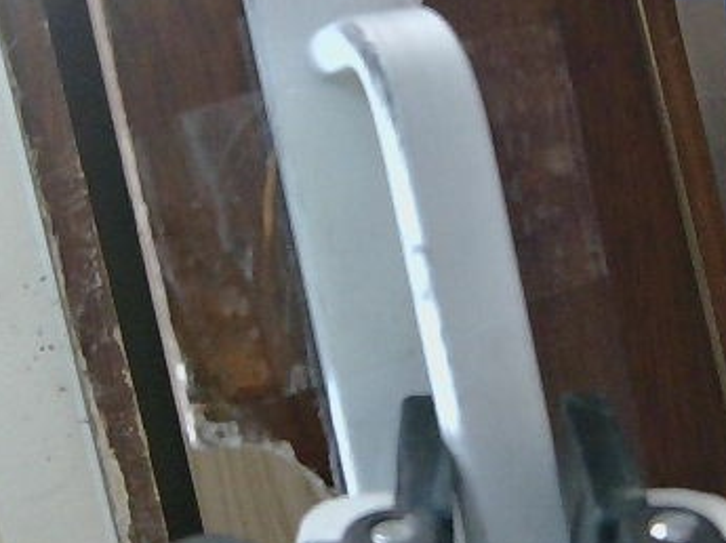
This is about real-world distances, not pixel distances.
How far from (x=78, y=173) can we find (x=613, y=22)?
0.561 feet

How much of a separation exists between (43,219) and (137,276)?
0.028 metres

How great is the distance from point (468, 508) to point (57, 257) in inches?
6.49

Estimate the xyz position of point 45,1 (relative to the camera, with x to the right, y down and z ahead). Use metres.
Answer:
(-0.084, -0.071, 0.262)

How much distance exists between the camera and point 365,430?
15.6cm

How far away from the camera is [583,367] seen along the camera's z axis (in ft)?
0.587

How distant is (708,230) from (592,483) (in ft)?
0.700

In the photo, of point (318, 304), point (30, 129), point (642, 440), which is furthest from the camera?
point (642, 440)

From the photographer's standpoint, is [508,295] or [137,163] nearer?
[508,295]

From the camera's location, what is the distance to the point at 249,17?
157 mm

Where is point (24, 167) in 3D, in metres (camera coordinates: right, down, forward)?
(-0.089, -0.028, 0.265)

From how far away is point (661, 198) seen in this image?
314mm

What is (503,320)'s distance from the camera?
0.132m

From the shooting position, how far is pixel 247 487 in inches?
7.43

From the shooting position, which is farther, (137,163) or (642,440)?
(642,440)

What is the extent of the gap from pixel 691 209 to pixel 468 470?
212 millimetres

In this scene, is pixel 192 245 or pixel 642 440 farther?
pixel 642 440

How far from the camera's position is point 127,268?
267 millimetres

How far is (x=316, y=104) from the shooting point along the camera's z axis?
6.04 inches

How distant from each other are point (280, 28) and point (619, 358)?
0.286ft

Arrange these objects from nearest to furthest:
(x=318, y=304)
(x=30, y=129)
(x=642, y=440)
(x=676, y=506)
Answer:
(x=676, y=506) < (x=318, y=304) < (x=30, y=129) < (x=642, y=440)

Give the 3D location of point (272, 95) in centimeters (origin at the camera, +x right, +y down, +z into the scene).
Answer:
(-1.4, -2.8, 15.5)

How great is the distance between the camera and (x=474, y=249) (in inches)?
5.14
